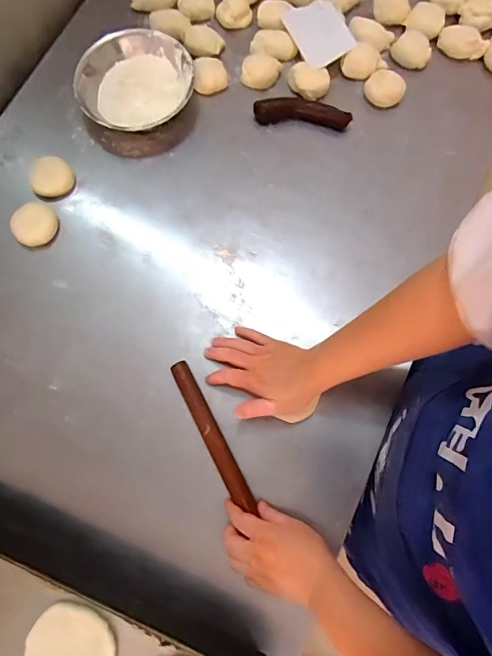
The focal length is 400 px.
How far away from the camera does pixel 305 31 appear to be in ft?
2.195

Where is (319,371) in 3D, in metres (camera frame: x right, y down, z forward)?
(0.089, 0.053, 0.491)

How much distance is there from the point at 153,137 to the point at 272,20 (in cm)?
30.6

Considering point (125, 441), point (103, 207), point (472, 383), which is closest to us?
point (472, 383)

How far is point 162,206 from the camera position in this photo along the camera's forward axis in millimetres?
645

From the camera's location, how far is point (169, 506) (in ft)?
1.829

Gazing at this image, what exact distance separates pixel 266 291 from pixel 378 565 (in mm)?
394

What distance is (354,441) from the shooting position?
564 millimetres

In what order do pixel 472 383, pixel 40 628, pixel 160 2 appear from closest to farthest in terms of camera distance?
pixel 472 383 → pixel 40 628 → pixel 160 2

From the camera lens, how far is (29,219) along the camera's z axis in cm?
60.8

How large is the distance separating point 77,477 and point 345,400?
39.3 centimetres

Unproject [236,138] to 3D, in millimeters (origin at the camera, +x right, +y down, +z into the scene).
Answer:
(-16, -312, 664)

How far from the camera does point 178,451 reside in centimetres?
57.0

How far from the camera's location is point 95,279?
608mm

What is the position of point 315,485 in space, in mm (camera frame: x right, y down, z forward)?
(96, 218, 556)

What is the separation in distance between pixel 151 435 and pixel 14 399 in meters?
0.203

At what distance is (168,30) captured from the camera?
69.6 cm

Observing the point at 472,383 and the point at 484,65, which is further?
the point at 484,65

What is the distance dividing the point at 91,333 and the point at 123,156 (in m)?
0.306

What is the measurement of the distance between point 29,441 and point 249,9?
79.5cm

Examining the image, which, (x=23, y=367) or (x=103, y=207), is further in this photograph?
(x=103, y=207)

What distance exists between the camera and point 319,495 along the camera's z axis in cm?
55.0
